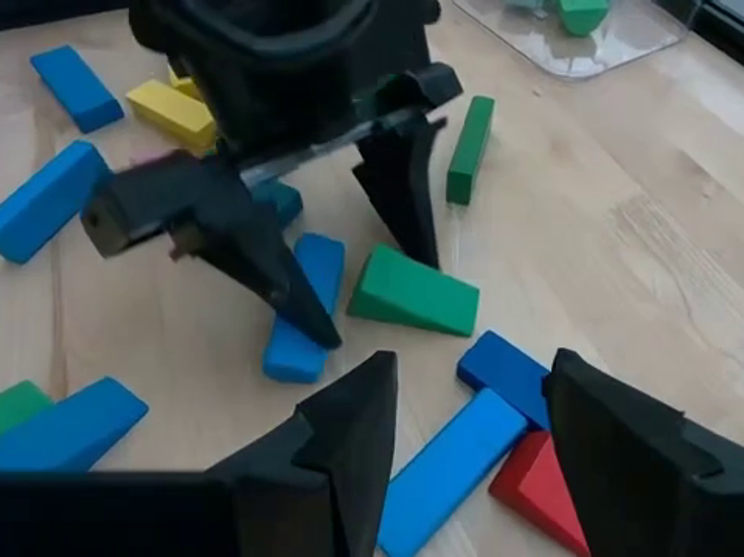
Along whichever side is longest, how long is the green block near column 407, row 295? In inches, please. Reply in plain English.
Tip to tip, the green block near column 407, row 295 measures about 2.3 inches.
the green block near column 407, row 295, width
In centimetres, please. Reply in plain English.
The green block near column 407, row 295 is approximately 3.1 centimetres in width.
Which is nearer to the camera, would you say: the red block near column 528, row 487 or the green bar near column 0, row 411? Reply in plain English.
Looking at the red block near column 528, row 487 and the green bar near column 0, row 411, what sits nearer the lens is the red block.
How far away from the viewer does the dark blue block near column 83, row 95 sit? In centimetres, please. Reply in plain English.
The z-distance from the camera to the dark blue block near column 83, row 95 is 33.8 centimetres.
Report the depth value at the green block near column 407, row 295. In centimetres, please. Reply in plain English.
The distance from the camera to the green block near column 407, row 295 is 24.4 centimetres.
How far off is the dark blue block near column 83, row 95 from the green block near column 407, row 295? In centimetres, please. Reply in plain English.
distance from the green block near column 407, row 295 to the dark blue block near column 83, row 95 is roughly 27.7 centimetres
